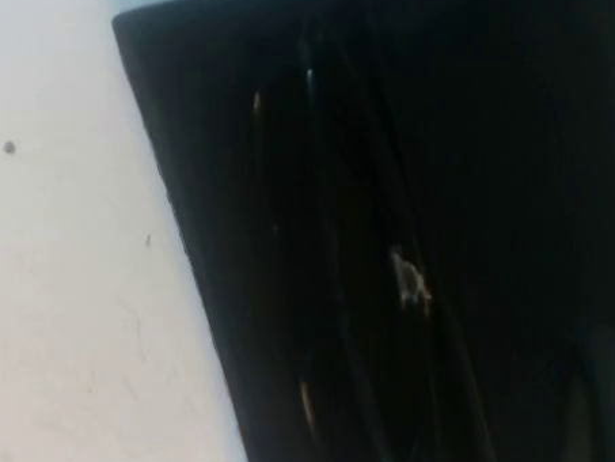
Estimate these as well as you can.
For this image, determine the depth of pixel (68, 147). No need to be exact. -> 238 millimetres
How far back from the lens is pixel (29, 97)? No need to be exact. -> 237 millimetres
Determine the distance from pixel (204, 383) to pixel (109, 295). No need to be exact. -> 38 millimetres
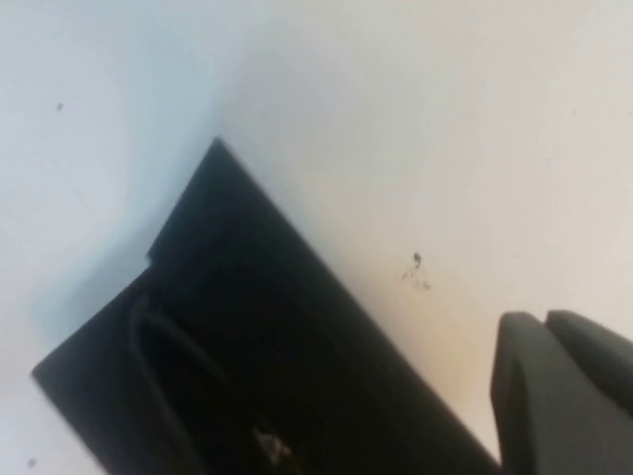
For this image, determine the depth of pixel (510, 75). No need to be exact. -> 267 millimetres
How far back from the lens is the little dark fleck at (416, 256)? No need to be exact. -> 273 millimetres
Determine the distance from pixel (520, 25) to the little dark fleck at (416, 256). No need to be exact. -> 116 millimetres
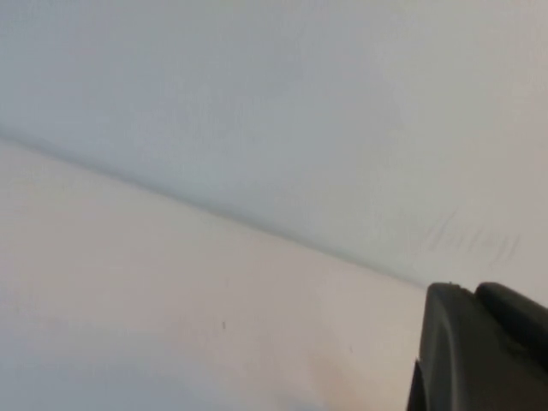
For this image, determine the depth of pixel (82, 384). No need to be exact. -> 342 millimetres
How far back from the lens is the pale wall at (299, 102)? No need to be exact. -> 684 millimetres
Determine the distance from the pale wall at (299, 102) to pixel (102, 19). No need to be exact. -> 266 millimetres
